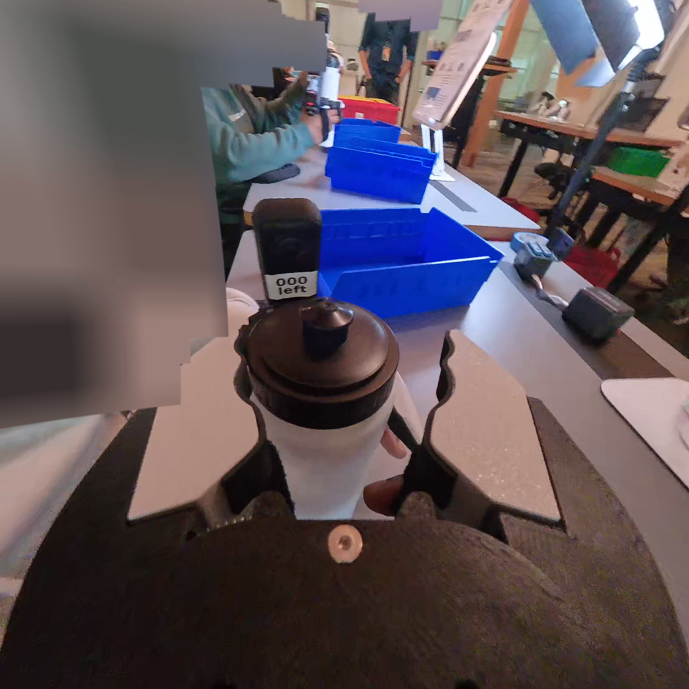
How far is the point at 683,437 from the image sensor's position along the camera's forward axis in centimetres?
35.1

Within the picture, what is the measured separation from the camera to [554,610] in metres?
0.04

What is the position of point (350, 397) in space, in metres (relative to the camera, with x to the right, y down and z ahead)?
(0.002, 0.020, 0.108)

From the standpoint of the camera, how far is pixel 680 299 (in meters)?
1.77

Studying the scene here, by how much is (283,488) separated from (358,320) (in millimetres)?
90

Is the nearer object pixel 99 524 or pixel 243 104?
pixel 99 524

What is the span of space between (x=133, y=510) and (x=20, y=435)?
0.623ft

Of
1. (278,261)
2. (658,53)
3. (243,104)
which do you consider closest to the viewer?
(278,261)

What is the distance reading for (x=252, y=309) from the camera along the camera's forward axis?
35.0 centimetres

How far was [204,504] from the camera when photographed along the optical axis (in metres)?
0.06

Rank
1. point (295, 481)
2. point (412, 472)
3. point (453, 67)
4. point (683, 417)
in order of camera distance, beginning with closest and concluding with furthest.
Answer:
point (412, 472) → point (295, 481) → point (683, 417) → point (453, 67)

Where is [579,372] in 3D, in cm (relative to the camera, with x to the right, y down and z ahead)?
(34.7, 4.1, 42.7)

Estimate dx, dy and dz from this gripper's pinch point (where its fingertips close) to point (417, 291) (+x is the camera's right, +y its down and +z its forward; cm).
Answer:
(11.4, -7.4, 30.2)

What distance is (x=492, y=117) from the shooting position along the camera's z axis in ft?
15.23

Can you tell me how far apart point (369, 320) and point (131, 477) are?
9.9cm

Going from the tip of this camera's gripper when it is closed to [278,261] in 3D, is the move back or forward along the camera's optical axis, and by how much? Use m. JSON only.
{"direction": "forward", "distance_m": 0.060}

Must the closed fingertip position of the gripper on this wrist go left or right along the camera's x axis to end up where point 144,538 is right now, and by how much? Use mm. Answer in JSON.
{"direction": "left", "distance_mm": 36}

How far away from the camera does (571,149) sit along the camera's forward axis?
1916mm

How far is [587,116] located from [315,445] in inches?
130.53

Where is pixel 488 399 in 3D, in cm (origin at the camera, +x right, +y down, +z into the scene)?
(4.3, 1.6, 8.6)

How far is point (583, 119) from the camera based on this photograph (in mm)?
2231

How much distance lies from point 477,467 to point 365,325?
0.07 m

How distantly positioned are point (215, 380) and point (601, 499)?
0.10 meters

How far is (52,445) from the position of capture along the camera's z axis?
0.19 metres

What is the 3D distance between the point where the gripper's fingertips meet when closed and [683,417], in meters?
0.51

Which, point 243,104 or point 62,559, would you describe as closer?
point 62,559

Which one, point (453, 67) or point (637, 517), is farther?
point (453, 67)
